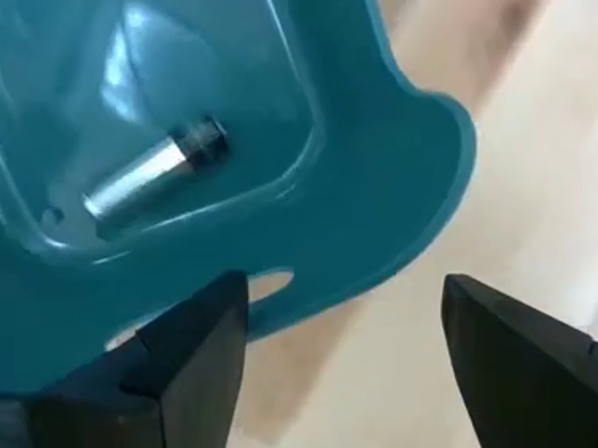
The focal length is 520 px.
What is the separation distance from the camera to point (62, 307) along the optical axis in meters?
0.15

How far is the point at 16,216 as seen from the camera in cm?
16.5

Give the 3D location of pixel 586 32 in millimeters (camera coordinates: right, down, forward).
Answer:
(109, -73, 191)

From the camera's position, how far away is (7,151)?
162 mm

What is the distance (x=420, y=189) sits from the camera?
0.12 m

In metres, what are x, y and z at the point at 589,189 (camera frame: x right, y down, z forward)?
(0.114, -0.014, 0.201)

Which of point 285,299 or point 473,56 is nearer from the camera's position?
point 285,299

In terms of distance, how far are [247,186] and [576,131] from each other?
12.9 centimetres

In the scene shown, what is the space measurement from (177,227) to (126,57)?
0.06 metres

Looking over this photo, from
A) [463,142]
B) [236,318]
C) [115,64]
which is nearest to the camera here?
[236,318]

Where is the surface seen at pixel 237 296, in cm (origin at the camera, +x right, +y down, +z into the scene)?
(-1.1, 1.3, 9.4)

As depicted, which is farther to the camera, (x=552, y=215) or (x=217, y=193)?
(x=552, y=215)

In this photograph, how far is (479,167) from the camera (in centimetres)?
19.4

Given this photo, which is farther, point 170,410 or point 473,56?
point 473,56

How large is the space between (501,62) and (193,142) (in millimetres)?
116

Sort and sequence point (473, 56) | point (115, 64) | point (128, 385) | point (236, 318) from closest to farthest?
1. point (128, 385)
2. point (236, 318)
3. point (115, 64)
4. point (473, 56)

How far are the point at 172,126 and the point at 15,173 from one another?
2.06 inches

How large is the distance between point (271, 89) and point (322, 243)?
0.202ft

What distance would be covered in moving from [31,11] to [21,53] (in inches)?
0.52

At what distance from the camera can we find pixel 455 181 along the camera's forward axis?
11.4 centimetres

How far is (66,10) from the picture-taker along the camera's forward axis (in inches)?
6.24

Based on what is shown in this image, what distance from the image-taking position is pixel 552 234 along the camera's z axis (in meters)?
0.20

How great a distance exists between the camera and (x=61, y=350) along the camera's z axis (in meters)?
0.14
